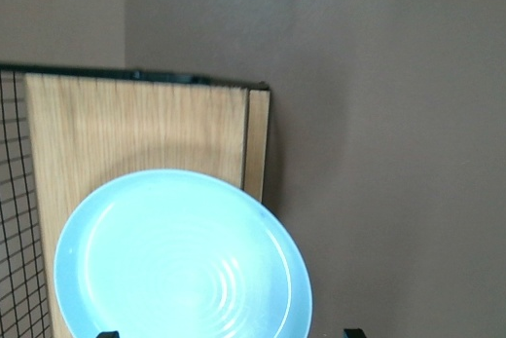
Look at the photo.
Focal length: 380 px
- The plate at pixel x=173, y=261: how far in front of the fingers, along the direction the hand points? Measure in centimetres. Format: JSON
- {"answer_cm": 10.5}
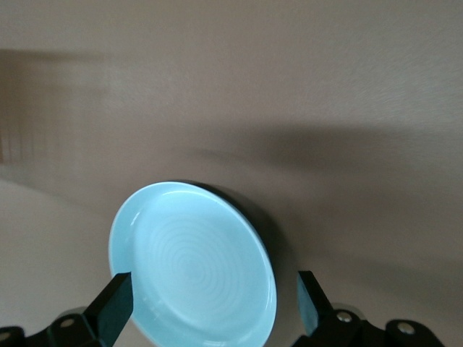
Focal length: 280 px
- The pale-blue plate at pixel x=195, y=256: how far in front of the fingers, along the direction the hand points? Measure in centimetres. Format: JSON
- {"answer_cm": 11.3}
